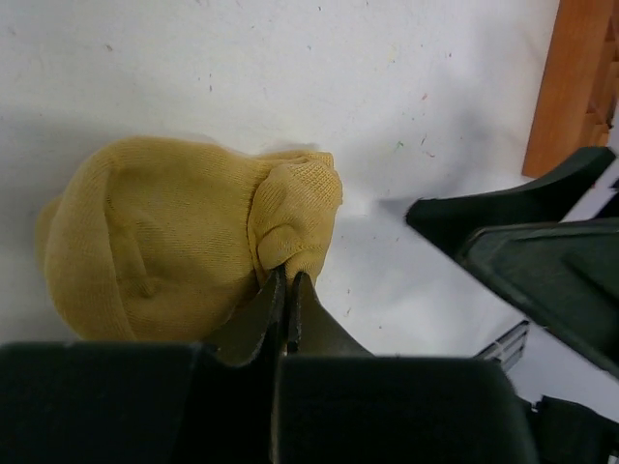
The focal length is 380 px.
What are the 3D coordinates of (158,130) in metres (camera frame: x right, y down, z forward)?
(-0.049, -0.034, 0.122)

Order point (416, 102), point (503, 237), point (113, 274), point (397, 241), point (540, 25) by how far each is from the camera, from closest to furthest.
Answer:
1. point (113, 274)
2. point (503, 237)
3. point (416, 102)
4. point (397, 241)
5. point (540, 25)

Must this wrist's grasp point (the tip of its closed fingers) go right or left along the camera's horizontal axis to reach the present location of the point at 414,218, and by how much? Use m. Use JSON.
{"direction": "right", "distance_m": 0.062}

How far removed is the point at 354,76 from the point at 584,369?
70.9cm

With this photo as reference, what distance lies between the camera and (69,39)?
3.92 inches

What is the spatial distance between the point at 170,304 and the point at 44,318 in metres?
0.04

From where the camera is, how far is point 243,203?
0.448 feet

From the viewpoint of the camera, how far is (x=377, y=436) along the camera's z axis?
0.03 meters

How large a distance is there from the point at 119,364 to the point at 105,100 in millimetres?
101

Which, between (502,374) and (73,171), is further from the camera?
(73,171)

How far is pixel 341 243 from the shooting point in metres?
0.21

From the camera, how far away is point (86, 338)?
0.340 feet

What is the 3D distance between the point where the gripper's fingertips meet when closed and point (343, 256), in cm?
7.1

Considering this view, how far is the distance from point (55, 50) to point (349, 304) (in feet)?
0.61

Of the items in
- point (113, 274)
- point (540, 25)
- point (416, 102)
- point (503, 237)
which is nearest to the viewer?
point (113, 274)

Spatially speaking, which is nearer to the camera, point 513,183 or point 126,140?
point 126,140

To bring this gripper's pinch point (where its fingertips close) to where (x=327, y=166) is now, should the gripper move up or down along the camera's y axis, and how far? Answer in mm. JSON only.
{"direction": "up", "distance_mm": 44}

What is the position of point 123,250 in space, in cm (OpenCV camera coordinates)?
(-5.4, 0.5, 11.0)

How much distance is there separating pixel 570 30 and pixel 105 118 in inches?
19.12

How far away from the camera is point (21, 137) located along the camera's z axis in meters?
0.10

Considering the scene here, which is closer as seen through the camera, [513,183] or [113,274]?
[113,274]

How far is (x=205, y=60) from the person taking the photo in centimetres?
12.9

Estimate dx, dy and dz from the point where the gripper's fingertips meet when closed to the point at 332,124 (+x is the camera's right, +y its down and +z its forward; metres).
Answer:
(0.018, -0.071, 0.034)

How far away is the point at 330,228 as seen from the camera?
0.15 metres

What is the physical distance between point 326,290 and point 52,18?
0.533 ft

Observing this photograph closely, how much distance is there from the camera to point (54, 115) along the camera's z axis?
0.10m

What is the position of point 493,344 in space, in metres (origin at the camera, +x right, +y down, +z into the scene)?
(0.271, 0.161, 0.549)
